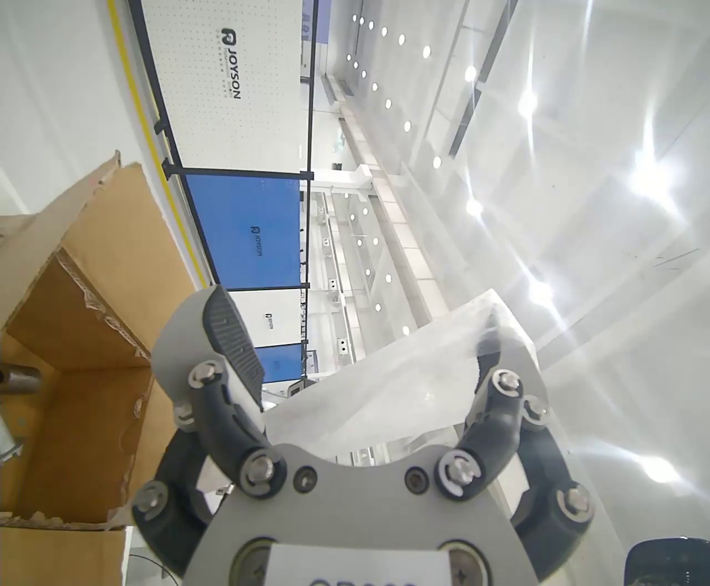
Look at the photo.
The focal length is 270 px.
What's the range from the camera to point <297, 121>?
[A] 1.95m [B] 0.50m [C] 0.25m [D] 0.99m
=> [A]
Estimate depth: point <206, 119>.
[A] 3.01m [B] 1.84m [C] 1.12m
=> [B]
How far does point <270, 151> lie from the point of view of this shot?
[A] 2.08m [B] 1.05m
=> [A]
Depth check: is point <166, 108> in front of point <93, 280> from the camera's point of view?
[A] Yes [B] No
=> [B]
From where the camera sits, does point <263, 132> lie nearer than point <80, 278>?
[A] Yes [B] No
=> [B]
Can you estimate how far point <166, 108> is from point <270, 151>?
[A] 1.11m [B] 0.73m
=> [B]
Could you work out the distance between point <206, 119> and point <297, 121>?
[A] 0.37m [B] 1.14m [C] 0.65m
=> [C]
